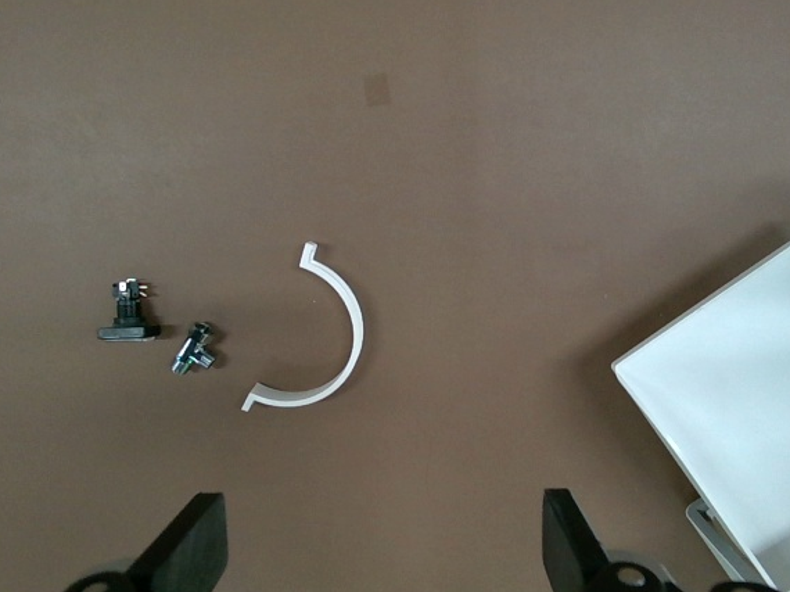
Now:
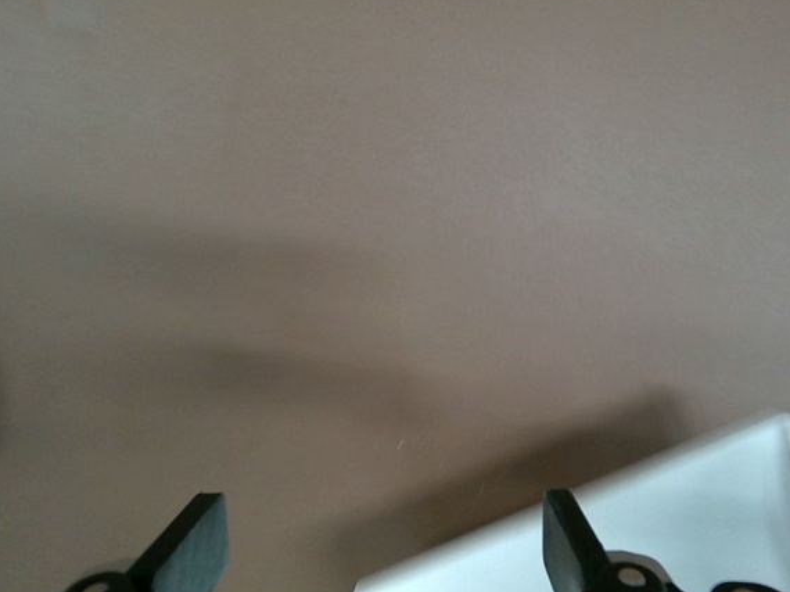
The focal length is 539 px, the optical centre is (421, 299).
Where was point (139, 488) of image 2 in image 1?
[457, 356]
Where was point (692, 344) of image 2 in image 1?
[779, 190]
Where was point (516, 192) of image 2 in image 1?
[644, 124]
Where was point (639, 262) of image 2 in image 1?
[731, 147]
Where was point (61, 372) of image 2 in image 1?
[403, 295]
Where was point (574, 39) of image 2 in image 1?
[659, 24]
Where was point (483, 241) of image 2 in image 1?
[630, 159]
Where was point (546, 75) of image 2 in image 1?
[647, 50]
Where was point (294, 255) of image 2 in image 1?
[521, 195]
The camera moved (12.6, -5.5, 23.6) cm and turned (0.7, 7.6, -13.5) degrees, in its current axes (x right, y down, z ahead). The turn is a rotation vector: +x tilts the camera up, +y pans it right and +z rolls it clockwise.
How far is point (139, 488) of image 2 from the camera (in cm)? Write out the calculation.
In image 1: (457, 356)
Lens distortion: small
With the camera's turn undone = (457, 356) rotated by (-0.7, -7.6, 13.5) degrees = (371, 361)
Shift in x = 371 - 139 = 232 px
Pixels from centre = 371 - 421 = -50 px
Depth = (focal length · move right - pixels from centre · move ahead) / shift = (539 · 12.6 - (-50) · 23.6) / 232 = (6791.4 - (-1180)) / 232 = 7971.4 / 232 = 34.4 cm
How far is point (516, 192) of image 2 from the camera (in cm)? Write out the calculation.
In image 1: (644, 124)
Lens distortion: small
With the camera's turn undone = (644, 124) rotated by (-0.7, -7.6, 13.5) degrees = (596, 185)
Shift in x = 596 - 516 = 80 px
Pixels from centre = 596 - 421 = 175 px
Depth = (focal length · move right - pixels from centre · move ahead) / shift = (539 · 12.6 - 175 · 23.6) / 80 = (6791.4 - 4130) / 80 = 2661.4 / 80 = 33.3 cm
